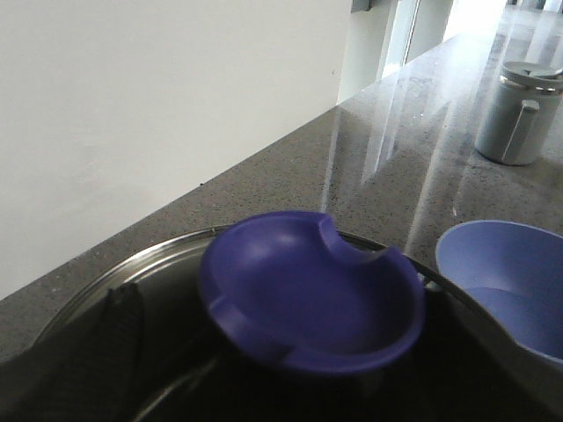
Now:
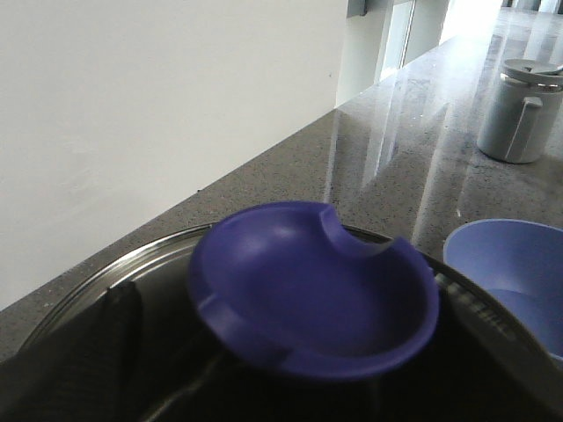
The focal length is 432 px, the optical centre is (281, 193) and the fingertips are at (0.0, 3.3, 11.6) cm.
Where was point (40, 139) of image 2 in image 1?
[50, 133]
